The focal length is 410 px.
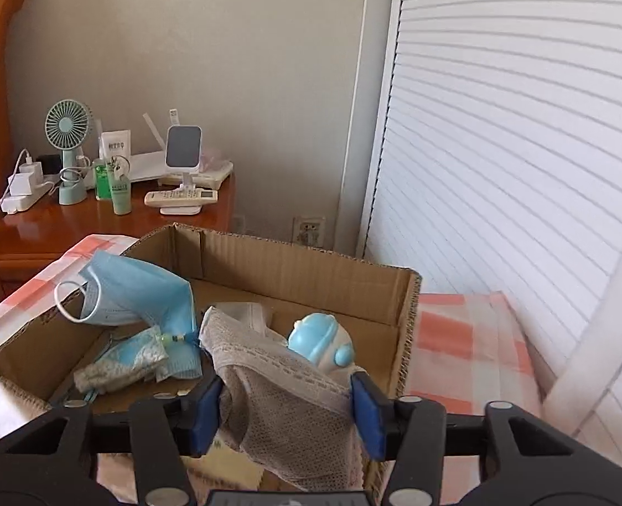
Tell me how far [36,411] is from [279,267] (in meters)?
0.259

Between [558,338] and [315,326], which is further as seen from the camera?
[558,338]

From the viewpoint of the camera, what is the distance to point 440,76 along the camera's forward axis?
2.091 feet

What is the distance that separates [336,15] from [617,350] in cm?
87.9

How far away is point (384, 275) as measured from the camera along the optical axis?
1.226ft

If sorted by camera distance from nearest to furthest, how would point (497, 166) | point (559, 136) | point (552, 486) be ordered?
point (552, 486) < point (559, 136) < point (497, 166)

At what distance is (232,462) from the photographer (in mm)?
235

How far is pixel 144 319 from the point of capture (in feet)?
1.079

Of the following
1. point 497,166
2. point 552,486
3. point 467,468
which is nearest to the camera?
point 552,486

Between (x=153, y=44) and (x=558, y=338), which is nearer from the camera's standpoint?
(x=558, y=338)

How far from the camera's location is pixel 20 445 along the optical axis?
0.060 m

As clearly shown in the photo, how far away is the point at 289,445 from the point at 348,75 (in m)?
0.939

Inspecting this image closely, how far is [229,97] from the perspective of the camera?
90.9 centimetres

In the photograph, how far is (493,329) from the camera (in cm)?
41.1

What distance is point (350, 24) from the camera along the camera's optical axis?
860 mm

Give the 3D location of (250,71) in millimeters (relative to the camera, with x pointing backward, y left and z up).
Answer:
(-888, 135, 423)

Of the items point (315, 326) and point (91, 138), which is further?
point (91, 138)

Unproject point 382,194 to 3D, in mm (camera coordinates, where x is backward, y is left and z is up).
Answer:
(-950, -166, 138)

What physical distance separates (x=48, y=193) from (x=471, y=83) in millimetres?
852

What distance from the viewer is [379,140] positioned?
946 millimetres

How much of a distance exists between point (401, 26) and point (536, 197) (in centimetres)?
57.4

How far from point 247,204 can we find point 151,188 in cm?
28.8

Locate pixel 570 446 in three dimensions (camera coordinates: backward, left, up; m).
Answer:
(-0.062, -0.052, -0.036)
